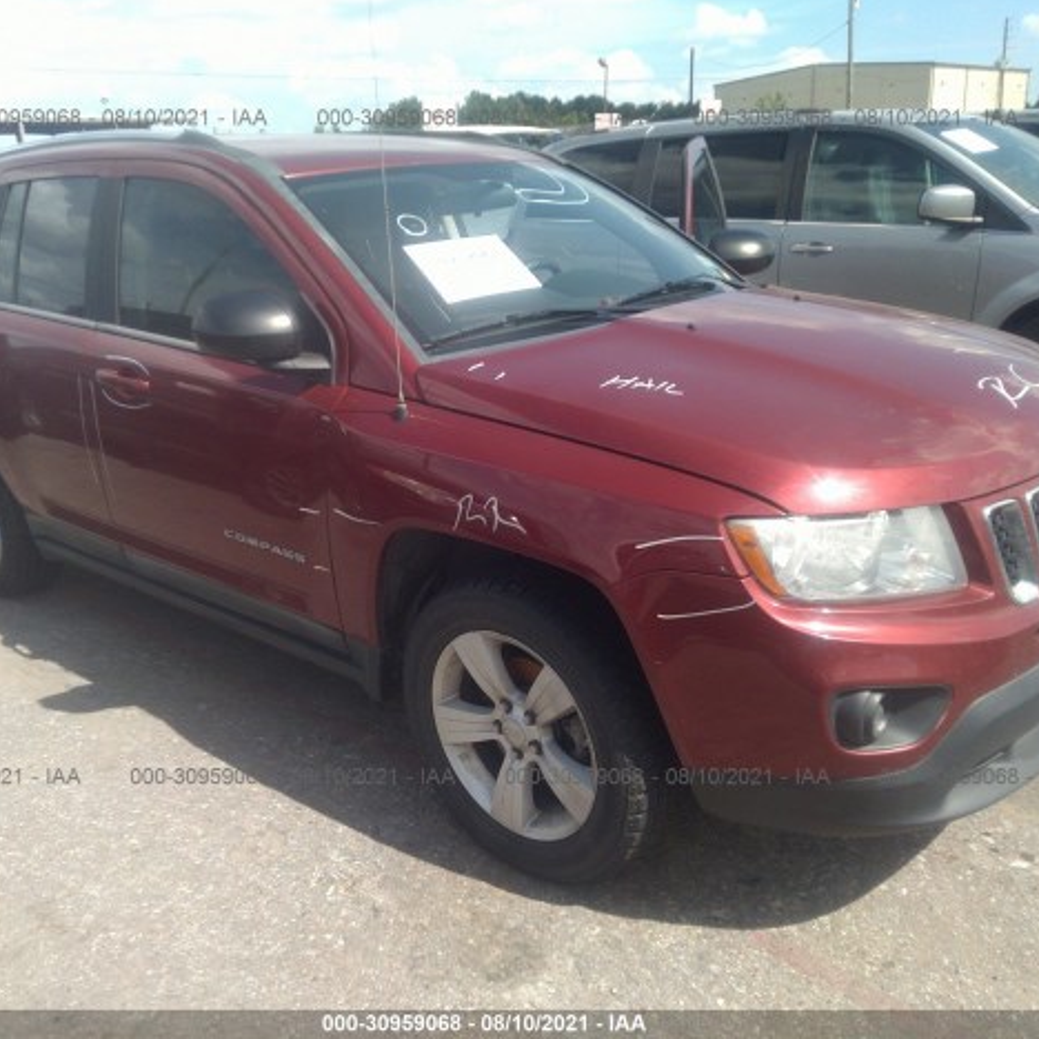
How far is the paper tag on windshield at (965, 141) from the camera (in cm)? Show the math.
Edge pixels: (939, 133), (997, 150)
Physical span ≈ 34.0 cm
Span in the image = √((997 − 939)² + (150 − 133)²) = 60 px
Focal length ≈ 1180 px
Depth = focal length × physical span / span in the image = 1180 × 34.0 / 60 = 668.7 cm
